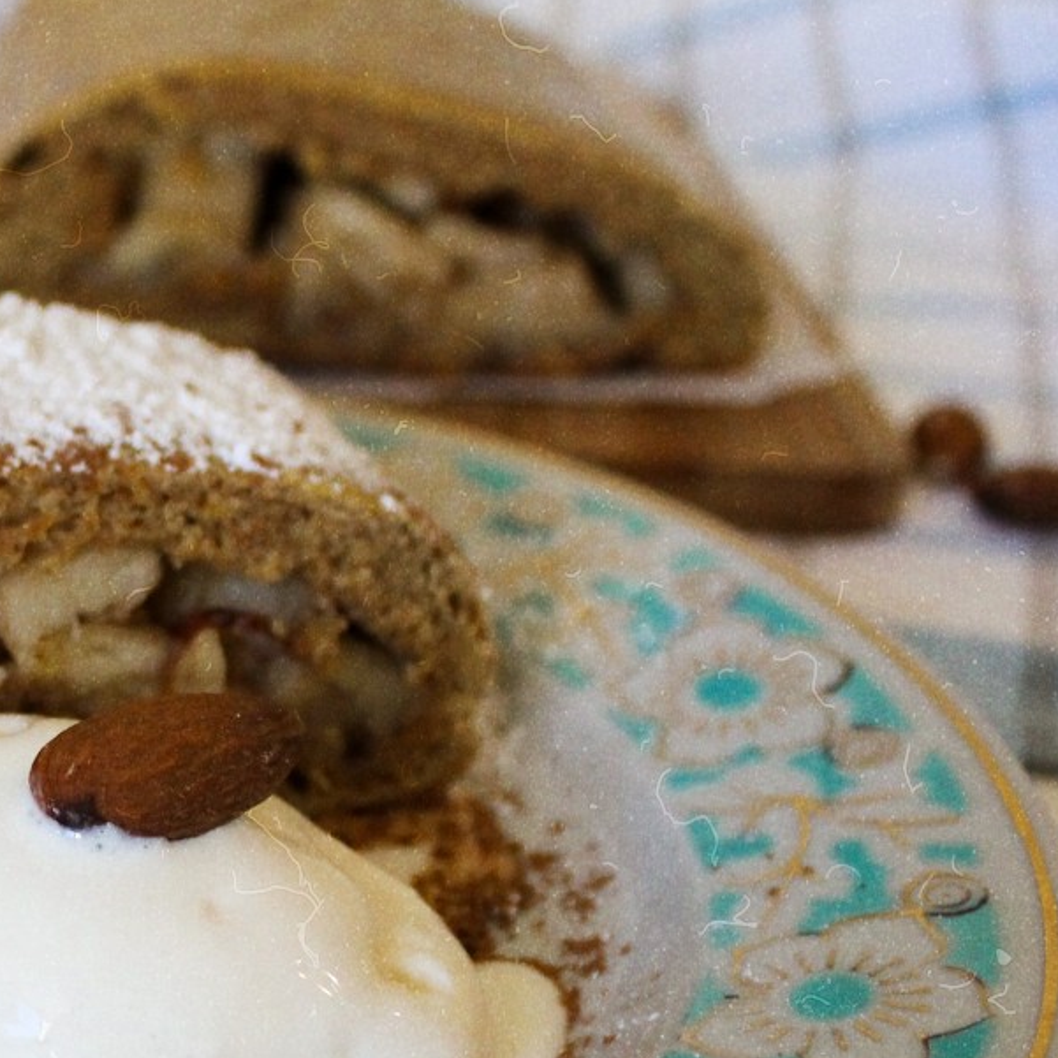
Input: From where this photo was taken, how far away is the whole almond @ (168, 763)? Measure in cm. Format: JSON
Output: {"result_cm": 25.4}
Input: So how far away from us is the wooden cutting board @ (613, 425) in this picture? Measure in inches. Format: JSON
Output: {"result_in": 15.1}
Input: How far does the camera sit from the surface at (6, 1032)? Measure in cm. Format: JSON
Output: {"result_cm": 24.9}
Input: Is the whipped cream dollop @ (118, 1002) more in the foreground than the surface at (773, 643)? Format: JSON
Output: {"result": true}
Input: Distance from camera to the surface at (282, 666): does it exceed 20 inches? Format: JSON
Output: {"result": false}
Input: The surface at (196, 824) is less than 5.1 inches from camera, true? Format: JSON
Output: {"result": false}
